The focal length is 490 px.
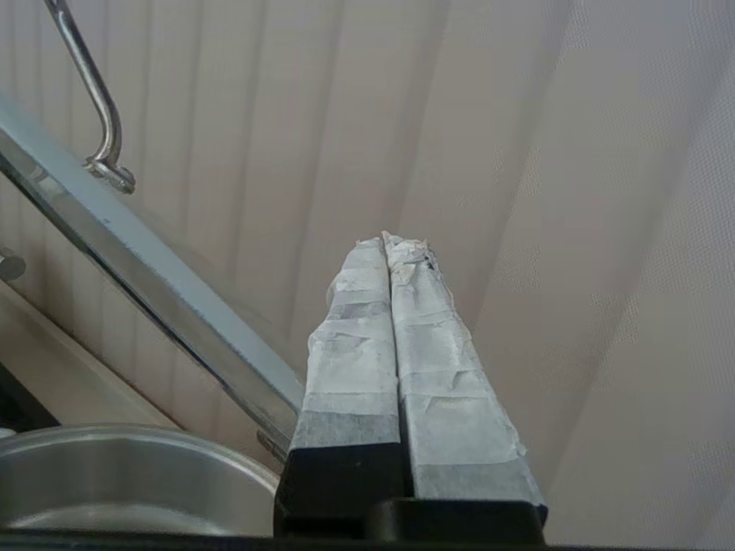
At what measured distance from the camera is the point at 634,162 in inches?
9.57

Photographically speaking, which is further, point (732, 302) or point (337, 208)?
point (337, 208)

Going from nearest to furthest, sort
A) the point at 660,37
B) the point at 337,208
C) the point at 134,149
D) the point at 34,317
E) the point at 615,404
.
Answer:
1. the point at 660,37
2. the point at 615,404
3. the point at 337,208
4. the point at 134,149
5. the point at 34,317

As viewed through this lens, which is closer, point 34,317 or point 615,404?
point 615,404

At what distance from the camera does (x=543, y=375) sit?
0.286m

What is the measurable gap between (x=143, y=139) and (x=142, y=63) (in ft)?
0.232

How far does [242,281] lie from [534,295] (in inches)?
10.00

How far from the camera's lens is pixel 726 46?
21.7 centimetres

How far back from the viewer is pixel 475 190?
0.958ft

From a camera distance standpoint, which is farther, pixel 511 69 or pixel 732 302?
pixel 511 69

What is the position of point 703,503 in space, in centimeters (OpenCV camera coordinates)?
(16.9, 11.5, 25.1)

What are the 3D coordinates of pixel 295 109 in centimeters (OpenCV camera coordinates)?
(-5.4, -12.3, 36.2)

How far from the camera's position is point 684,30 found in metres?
0.224

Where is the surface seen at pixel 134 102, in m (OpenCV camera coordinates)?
(-0.234, -0.173, 0.478)

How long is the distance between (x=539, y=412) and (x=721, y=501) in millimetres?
92

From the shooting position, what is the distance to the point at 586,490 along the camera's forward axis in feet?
0.927

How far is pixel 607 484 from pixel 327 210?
9.70 inches

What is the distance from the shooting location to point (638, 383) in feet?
0.847

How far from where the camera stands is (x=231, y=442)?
49.2 cm

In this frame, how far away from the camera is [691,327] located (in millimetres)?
241

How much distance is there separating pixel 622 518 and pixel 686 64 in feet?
0.771

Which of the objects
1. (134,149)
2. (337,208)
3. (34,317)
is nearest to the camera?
(337,208)

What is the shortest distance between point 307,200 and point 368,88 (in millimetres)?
94
